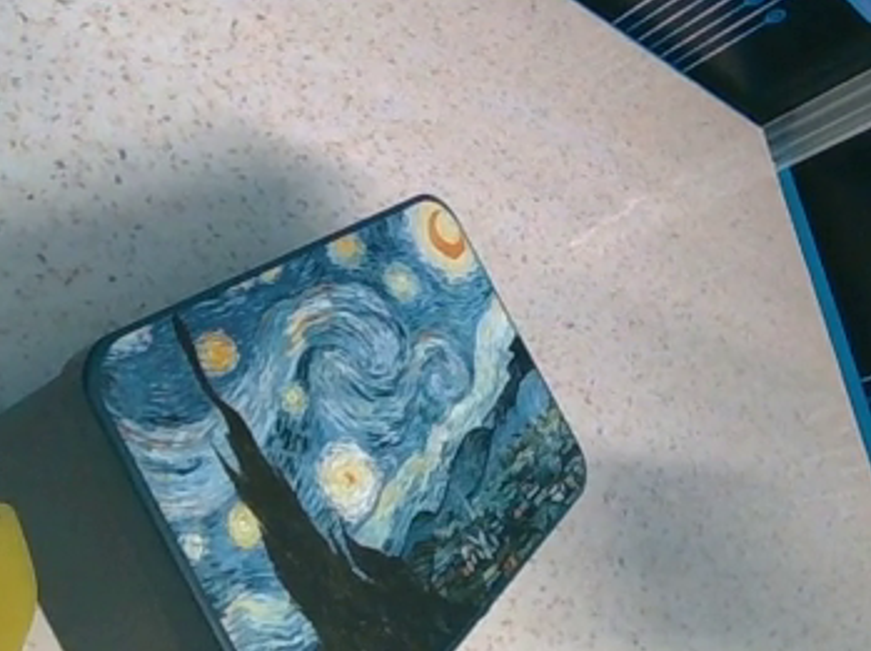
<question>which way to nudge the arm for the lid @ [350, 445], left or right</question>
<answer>left</answer>
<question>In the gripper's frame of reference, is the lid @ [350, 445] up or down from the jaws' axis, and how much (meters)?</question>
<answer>down: 0.13 m</answer>
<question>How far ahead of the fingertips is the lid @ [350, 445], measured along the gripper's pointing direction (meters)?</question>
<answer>0.16 m</answer>
